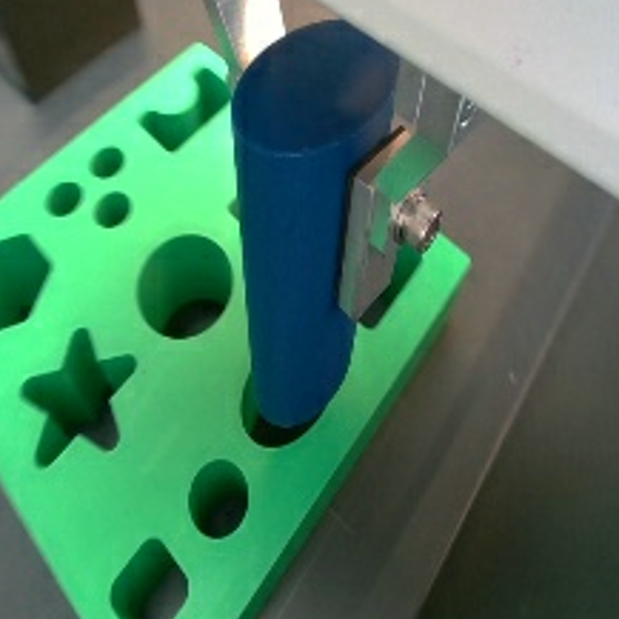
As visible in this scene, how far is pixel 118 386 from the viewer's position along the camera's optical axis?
234mm

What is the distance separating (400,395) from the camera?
0.28 metres

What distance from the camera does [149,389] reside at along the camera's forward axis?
215 mm

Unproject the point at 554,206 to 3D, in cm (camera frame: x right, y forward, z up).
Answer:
(18.5, 34.8, 5.8)

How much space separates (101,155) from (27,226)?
58 mm

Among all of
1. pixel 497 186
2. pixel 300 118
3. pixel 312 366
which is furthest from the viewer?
pixel 497 186

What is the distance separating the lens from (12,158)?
1.128 ft

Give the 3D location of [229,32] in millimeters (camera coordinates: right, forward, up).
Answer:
(-23, 129, 60)

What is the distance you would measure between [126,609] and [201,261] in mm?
147

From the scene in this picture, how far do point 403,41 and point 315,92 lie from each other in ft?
0.17

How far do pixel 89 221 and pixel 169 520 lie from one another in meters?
0.14

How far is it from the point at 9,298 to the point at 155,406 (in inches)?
5.33

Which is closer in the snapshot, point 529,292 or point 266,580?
point 266,580

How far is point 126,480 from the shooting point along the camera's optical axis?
0.642 ft

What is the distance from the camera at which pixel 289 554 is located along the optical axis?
0.696 feet

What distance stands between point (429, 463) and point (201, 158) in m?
0.20

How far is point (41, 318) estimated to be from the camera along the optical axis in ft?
0.75

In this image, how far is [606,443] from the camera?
190 mm

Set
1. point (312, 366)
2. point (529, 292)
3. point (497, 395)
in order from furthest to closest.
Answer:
1. point (529, 292)
2. point (497, 395)
3. point (312, 366)

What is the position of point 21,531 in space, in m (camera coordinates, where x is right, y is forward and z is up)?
(-0.156, 0.229, -0.091)

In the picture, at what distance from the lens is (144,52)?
406mm

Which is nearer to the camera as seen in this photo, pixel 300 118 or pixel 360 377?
pixel 300 118

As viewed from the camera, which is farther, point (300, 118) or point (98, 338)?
point (98, 338)
